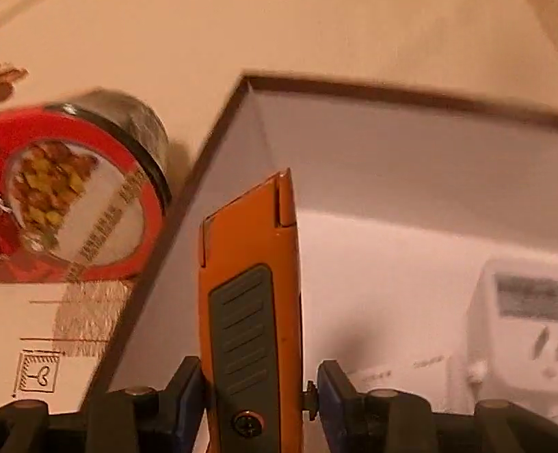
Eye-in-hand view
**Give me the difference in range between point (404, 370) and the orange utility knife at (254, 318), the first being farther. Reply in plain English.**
The extra depth of point (404, 370) over the orange utility knife at (254, 318) is 9.7 cm.

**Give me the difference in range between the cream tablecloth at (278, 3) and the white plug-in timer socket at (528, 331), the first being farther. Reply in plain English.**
The extra depth of the cream tablecloth at (278, 3) over the white plug-in timer socket at (528, 331) is 27.6 cm.

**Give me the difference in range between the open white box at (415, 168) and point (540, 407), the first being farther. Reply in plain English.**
The extra depth of the open white box at (415, 168) over point (540, 407) is 7.0 cm.

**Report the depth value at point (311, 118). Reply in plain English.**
Looking through the camera, point (311, 118) is about 26.4 cm away.

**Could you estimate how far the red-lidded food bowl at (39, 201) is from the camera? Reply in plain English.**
In camera coordinates, the red-lidded food bowl at (39, 201) has a depth of 29.7 cm.

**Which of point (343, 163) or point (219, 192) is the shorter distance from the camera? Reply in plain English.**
Comparing point (343, 163) with point (219, 192), the nearer to the camera is point (219, 192).

